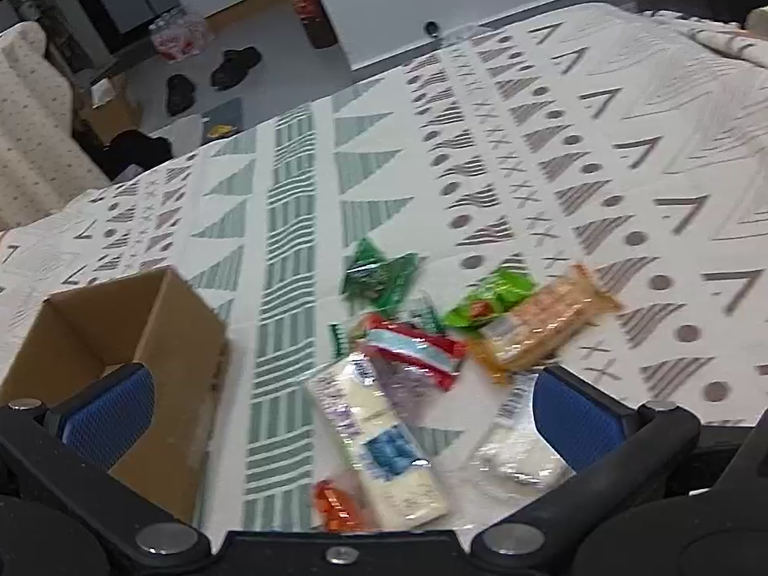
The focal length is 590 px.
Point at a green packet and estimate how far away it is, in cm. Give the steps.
Position in the image: (503, 289)
Opposite edges: (449, 326), (526, 274)
Size in the image = √((526 - 449)² + (326 - 274)²) = 93 px
Actual size ≈ 6.5 cm
Distance from the camera = focal length · actual size / size in the image = 590 · 6.5 / 93 = 41.2 cm
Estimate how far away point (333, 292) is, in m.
0.49
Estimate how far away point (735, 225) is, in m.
0.35
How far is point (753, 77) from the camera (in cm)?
39.2
